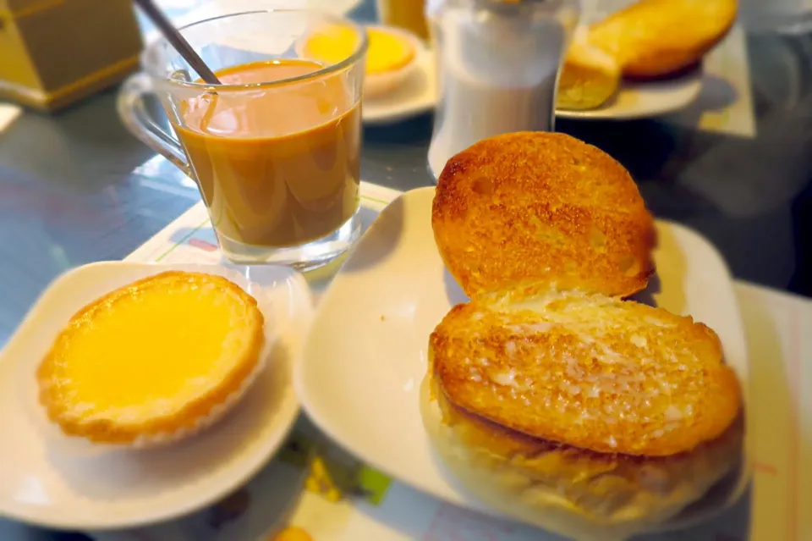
Question: How much more remote from the camera is the white plate at (406, 313) than the egg tart at (153, 361), in cm?
Answer: 3.9

Question: Going by depth from the camera, is the toasted bun at (541, 218) the nearer one relative to the toasted crust at (589, 372)? Return a boolean.
Answer: false

Question: Could you check if the spot at (748, 166) is closer to the camera than 20 cm? Return a boolean.
Answer: false

Question: How far is the clear glass mug at (262, 132) located from the toasted crust at (589, 372), in cm?
Answer: 15.0

Question: What distance separates the clear glass mug from the camera, in cm?
Answer: 26.8

Question: Tell me whether the spot at (188, 247) is closer to the camera than the spot at (184, 402). Return a boolean.
Answer: false

